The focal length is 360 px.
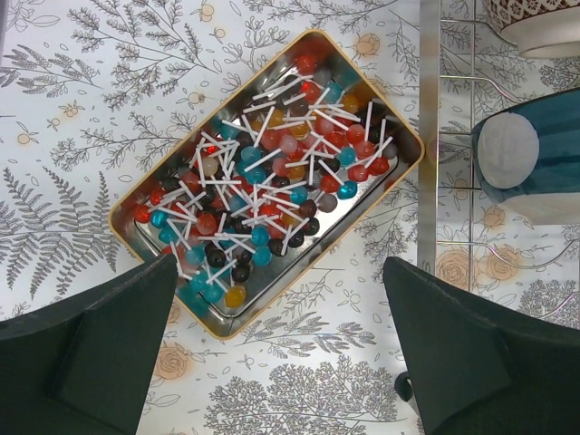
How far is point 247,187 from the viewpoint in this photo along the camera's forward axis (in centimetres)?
26.5

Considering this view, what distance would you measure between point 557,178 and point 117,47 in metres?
0.304

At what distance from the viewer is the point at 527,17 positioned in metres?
0.196

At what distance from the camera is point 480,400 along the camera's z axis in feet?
0.255

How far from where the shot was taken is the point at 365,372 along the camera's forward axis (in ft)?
0.939

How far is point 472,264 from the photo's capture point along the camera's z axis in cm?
28.9

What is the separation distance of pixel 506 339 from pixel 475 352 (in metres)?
0.012

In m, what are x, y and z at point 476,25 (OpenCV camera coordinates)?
(0.157, -0.159, 0.286)

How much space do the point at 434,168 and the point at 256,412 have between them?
0.228 m

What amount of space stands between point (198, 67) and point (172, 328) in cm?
20.6

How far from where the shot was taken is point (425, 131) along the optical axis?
9.22 inches

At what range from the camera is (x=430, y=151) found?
0.740 feet

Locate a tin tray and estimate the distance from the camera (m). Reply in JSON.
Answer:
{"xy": [402, 136], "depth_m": 0.252}

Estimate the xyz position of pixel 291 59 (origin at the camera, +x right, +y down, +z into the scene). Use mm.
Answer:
(6, -118, 258)

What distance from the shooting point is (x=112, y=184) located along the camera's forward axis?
275 mm

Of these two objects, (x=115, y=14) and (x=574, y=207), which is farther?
(x=115, y=14)

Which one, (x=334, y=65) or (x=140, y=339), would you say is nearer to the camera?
(x=140, y=339)
